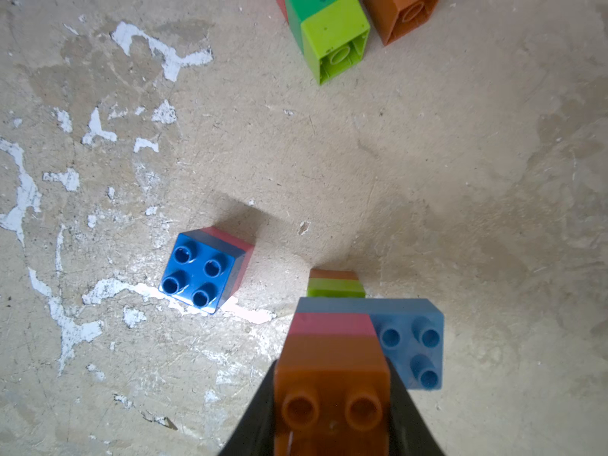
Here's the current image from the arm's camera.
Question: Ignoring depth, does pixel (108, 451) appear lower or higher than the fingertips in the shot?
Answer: Lower

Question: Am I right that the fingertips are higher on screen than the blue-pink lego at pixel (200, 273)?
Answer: No

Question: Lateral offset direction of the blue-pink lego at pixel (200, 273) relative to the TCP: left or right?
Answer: Left

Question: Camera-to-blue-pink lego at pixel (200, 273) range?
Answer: 13.4cm

